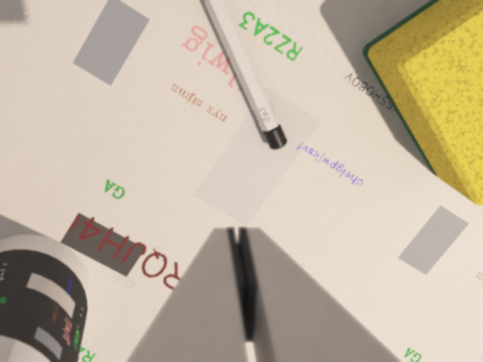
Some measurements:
Given the gripper's current pointing direction, how far ahead of the fingertips is the pencil?

Still 4.5 inches.

Given the gripper's current pointing direction, how far ahead of the fingertips is the spot at pixel x=252, y=62?

Still 4.6 inches.

Given the gripper's current pointing direction, how far ahead of the fingertips is the spot at pixel x=373, y=154?

Still 4.6 inches.

